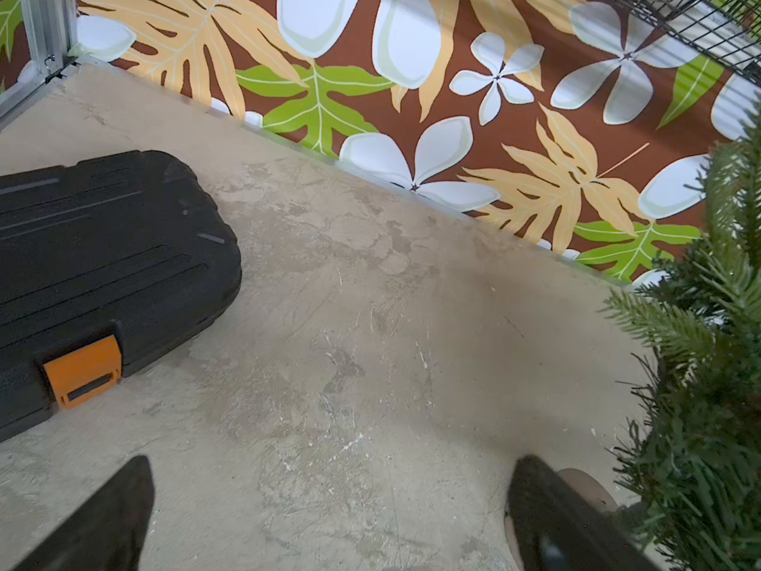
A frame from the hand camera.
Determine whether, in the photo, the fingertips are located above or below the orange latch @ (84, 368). below
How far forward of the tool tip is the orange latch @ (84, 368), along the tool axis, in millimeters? ~119 mm
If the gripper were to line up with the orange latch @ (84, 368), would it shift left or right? left
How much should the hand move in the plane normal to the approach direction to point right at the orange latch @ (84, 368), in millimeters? left 144 mm and down 74 mm
